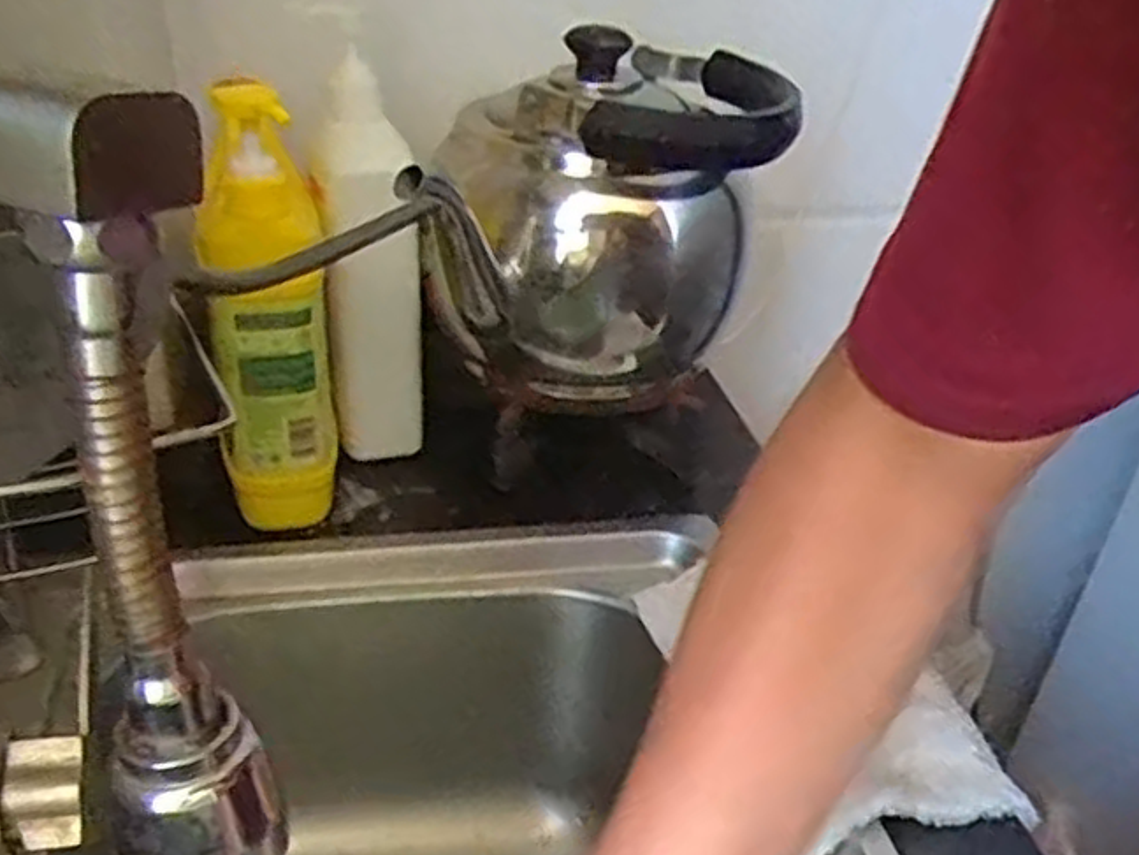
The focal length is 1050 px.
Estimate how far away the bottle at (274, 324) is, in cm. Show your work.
Edge pixels: (248, 78), (282, 533)
Real size ≈ 24.8 cm
Size in the image = sqrt((282 - 248)^2 + (533 - 78)^2) = 456 px
Distance = focal length * real size / size in the image = 1050 * 24.8 / 456 = 57.1 cm
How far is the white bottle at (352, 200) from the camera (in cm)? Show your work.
Edge pixels: (352, 44), (385, 459)
Real size ≈ 25.8 cm
Size in the image = sqrt((385 - 352)^2 + (459 - 44)^2) = 416 px
Distance = focal length * real size / size in the image = 1050 * 25.8 / 416 = 65.1 cm
